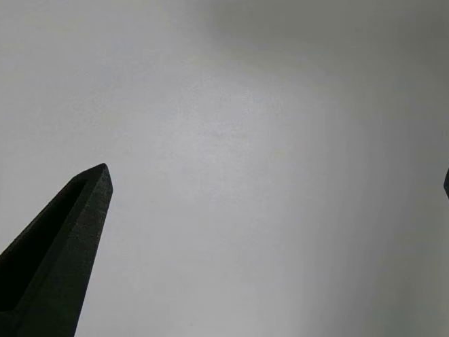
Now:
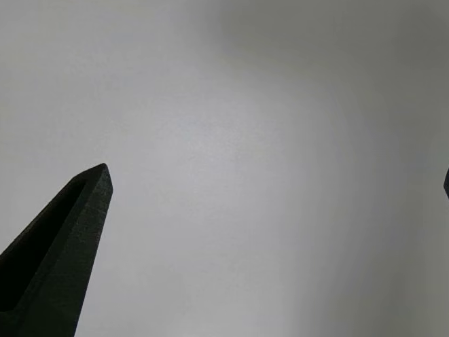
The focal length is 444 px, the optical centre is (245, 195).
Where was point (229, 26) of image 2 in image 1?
[238, 30]
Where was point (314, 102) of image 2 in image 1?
[327, 112]
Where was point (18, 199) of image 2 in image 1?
[17, 208]
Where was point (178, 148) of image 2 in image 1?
[183, 158]
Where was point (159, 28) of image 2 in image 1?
[163, 32]
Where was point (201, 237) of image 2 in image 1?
[206, 248]
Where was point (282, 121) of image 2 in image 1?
[292, 131]
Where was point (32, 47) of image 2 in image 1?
[28, 51]
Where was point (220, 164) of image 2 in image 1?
[227, 175]
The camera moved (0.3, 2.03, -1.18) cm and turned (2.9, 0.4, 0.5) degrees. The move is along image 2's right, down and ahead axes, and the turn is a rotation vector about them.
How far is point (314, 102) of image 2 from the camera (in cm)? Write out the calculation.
Match in image 1: (327, 112)
Lens distortion: small
Corrected for the turn = (327, 112) rotated by (-2.9, -0.4, -0.5) degrees = (323, 134)
Parallax in y = 134 - 102 = 32 px
Pixels from centre = 134 - 195 = -61 px
Depth = (focal length * move down - pixels from centre * move ahead) / parallax = (444 * 2.03 - (-61) * (-1.18)) / 32 = (901.32 - 71.98) / 32 = 829.34 / 32 = 25.9 cm
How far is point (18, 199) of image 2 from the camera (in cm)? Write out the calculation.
Match in image 1: (17, 208)
Lens distortion: small
Corrected for the turn = (17, 208) rotated by (-2.9, -0.4, -0.5) degrees = (13, 233)
Parallax in y = 233 - 199 = 34 px
Pixels from centre = 233 - 195 = 38 px
Depth = (focal length * move down - pixels from centre * move ahead) / parallax = (444 * 2.03 - 38 * (-1.18)) / 34 = (901.32 - (-44.84)) / 34 = 946.16 / 34 = 27.8 cm
